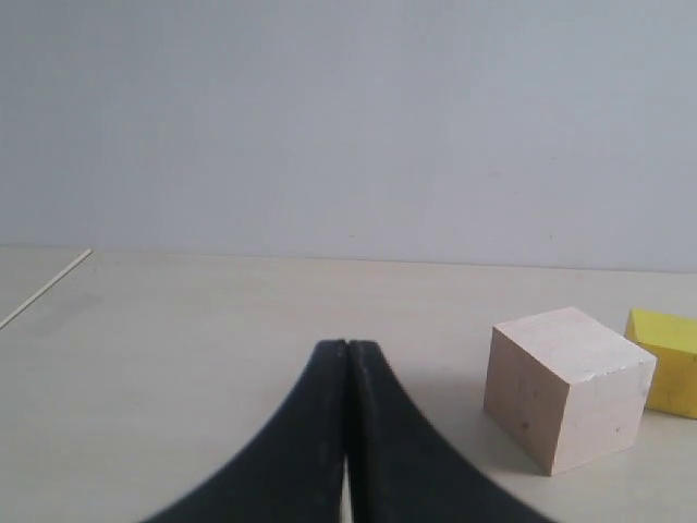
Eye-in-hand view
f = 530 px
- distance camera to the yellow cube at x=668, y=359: 17.0 inches
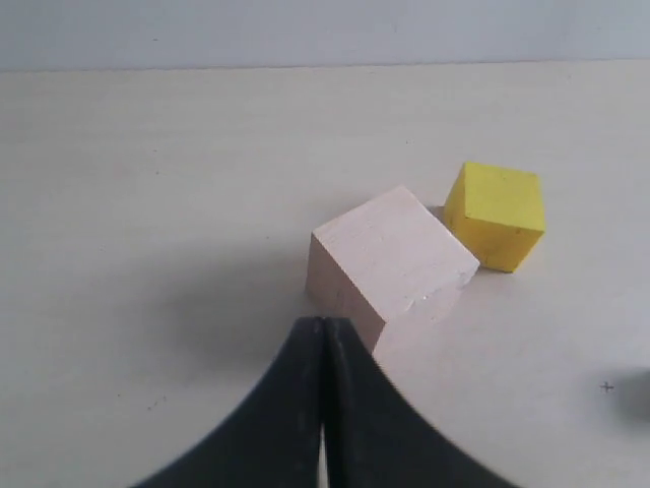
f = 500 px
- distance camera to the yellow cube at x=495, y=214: 15.0 inches
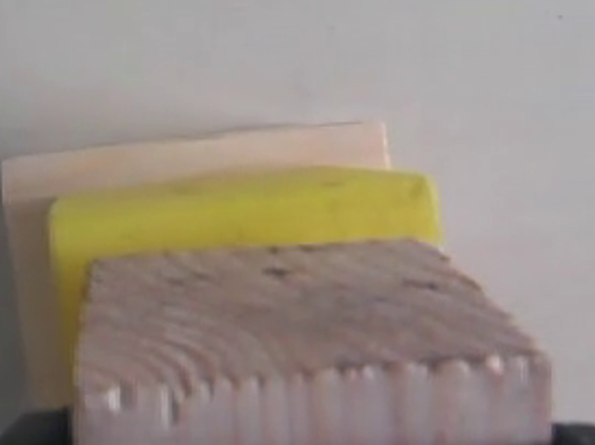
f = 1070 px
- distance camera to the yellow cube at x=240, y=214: 6.4 inches
